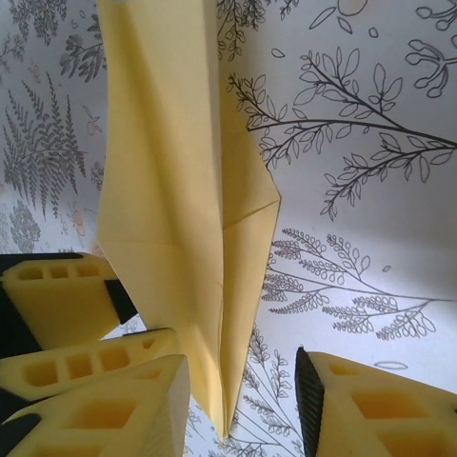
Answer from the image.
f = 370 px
The lateral and vertical move bringing the gripper in line with the thin pale-yellow paper sheet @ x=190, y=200 is 2.0 cm left and 1.9 cm up.
The lateral and vertical move bringing the gripper in line with the flower-print cloth @ x=393, y=114 is 4.2 cm right and 5.7 cm up.
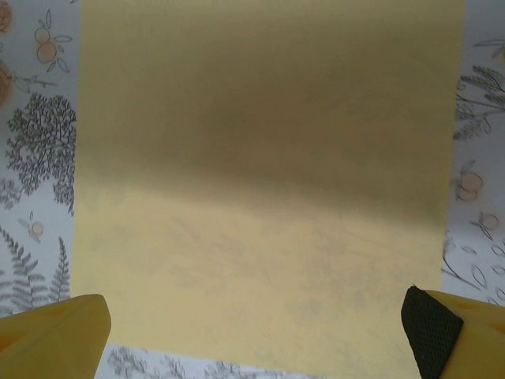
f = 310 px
The lateral and vertical move bringing the gripper in line with the creased pale-yellow sheet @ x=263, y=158 is 0.4 cm right and 2.0 cm up.
